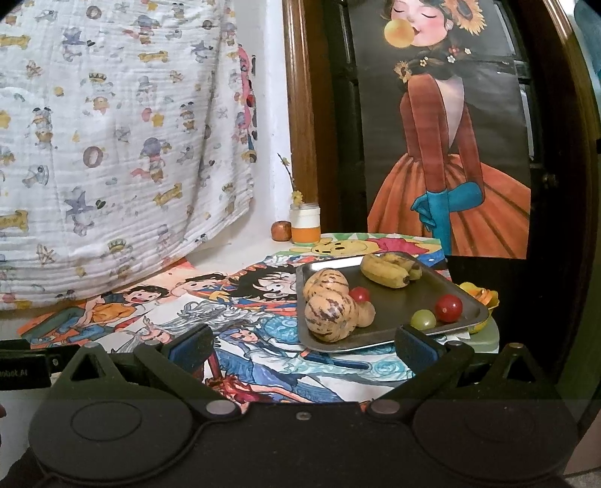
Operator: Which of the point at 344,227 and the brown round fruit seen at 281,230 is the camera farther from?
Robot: the point at 344,227
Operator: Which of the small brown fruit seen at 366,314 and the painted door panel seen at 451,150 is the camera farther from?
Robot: the painted door panel
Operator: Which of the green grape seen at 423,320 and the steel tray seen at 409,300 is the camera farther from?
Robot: the steel tray
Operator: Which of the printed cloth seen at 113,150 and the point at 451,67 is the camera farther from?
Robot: the point at 451,67
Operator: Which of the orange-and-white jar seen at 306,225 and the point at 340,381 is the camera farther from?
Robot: the orange-and-white jar seen at 306,225
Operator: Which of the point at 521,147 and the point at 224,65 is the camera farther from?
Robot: the point at 521,147
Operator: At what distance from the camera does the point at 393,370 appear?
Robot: 209 mm
